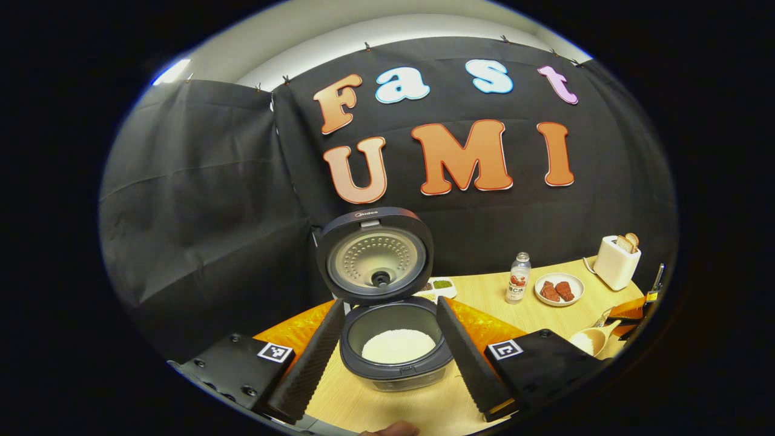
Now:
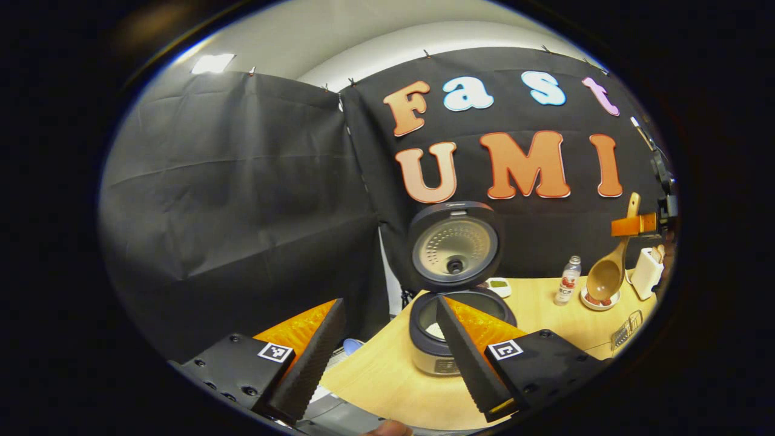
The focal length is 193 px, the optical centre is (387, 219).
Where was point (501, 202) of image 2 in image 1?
[435, 198]
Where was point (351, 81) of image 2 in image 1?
[285, 79]
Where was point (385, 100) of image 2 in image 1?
[315, 97]
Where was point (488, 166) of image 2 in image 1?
[421, 160]
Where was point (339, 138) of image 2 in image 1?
[267, 141]
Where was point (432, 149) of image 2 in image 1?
[360, 145]
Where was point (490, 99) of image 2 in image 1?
[426, 89]
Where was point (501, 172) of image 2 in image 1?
[434, 167]
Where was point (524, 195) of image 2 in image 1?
[460, 189]
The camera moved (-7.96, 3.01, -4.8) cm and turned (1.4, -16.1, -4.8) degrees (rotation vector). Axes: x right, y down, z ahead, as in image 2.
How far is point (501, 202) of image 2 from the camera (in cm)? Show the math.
In image 1: (435, 198)
Lens distortion: too large to triangulate
Depth: about 70.4 cm
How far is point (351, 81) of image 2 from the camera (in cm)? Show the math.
In image 1: (285, 79)
Lens distortion: too large to triangulate
Depth: about 105.1 cm
